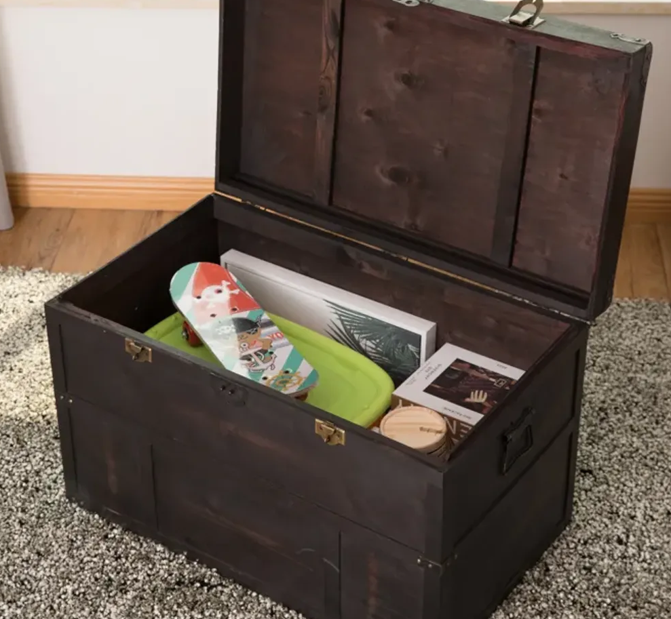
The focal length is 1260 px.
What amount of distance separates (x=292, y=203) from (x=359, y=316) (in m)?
0.20

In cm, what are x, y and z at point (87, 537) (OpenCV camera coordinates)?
(-37, 34, 187)

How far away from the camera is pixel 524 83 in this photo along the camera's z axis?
5.23 feet

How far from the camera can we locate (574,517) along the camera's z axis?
1911 mm

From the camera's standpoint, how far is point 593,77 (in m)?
1.54

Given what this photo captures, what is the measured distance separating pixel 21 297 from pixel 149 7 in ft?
2.04

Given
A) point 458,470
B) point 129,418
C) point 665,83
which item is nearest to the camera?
point 458,470

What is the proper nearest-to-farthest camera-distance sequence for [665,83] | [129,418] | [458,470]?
[458,470]
[129,418]
[665,83]

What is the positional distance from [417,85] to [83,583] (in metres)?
0.84

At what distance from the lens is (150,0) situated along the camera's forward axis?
247cm

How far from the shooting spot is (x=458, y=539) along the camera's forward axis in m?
1.56

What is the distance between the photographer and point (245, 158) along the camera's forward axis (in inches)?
76.1

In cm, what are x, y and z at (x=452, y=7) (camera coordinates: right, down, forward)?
(15, -38, 158)

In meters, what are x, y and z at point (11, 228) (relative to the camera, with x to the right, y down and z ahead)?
(-0.69, -0.17, 2.67)

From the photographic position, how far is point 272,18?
5.87 feet

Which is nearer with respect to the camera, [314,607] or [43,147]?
[314,607]

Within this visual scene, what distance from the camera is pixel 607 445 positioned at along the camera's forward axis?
6.73 feet

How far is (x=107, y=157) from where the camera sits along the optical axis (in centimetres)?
271

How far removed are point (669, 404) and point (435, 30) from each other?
2.75 ft

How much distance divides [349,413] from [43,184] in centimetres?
123

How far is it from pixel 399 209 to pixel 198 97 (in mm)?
908

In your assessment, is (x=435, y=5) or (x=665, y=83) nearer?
(x=435, y=5)

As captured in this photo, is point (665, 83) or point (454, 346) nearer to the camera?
point (454, 346)
